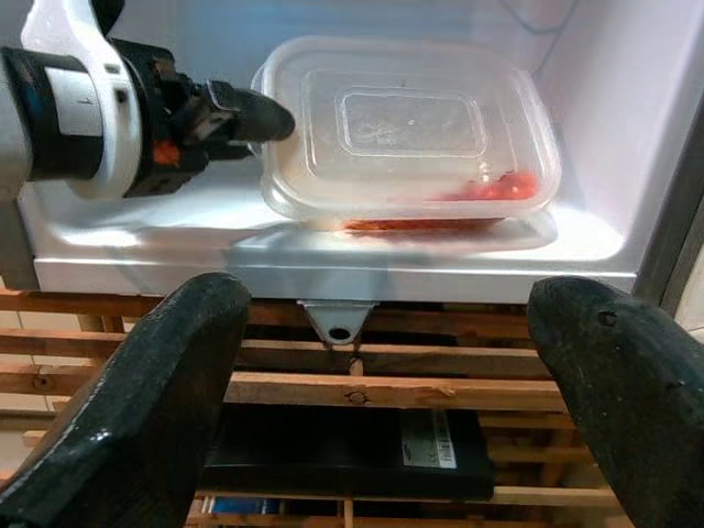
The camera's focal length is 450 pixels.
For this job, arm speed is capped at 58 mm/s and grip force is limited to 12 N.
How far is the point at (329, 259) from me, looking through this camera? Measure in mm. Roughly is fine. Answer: 261 millimetres
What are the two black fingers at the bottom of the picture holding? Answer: Nothing; they are open and empty.
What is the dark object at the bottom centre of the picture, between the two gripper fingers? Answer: It is a flat black box-like object with a white barcode label, seen among the wooden slats.
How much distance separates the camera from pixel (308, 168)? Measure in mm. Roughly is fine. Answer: 277 millimetres
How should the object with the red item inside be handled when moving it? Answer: Keep it level and grip its sides gently so that it doesn't flex or pop open.
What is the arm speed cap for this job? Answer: The arm speed is capped at 58 mm/s.
